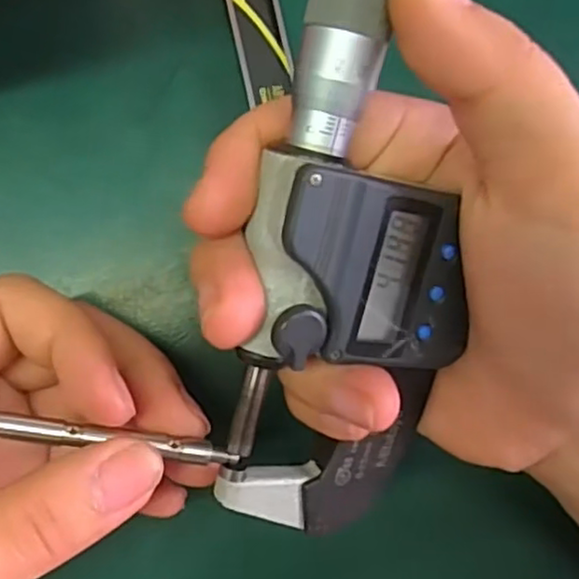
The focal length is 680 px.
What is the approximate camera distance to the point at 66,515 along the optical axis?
138 millimetres

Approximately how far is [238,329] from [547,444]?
8.0 cm

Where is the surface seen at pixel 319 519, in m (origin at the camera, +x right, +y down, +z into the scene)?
(0.008, 0.059, 0.174)

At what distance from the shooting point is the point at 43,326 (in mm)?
154

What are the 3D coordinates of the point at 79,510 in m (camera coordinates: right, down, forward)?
(-0.044, 0.046, 0.140)

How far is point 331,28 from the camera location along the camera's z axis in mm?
134

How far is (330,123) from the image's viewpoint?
13.7cm

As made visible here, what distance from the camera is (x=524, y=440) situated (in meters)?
0.162

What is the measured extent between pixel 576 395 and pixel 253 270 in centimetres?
7.4

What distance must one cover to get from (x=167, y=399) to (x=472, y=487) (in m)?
0.115

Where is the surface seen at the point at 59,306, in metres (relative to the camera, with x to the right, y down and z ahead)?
(-0.054, 0.004, 0.157)

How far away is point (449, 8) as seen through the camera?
0.401 ft

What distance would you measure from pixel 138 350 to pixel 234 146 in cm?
5.9

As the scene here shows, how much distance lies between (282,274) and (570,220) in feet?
0.190

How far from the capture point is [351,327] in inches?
5.77

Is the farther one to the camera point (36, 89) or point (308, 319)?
point (36, 89)

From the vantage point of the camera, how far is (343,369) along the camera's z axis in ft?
0.490

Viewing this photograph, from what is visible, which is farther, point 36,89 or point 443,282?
point 36,89

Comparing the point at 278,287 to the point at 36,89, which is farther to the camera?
the point at 36,89

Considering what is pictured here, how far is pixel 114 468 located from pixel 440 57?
108 mm

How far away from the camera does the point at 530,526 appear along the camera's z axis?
219 millimetres
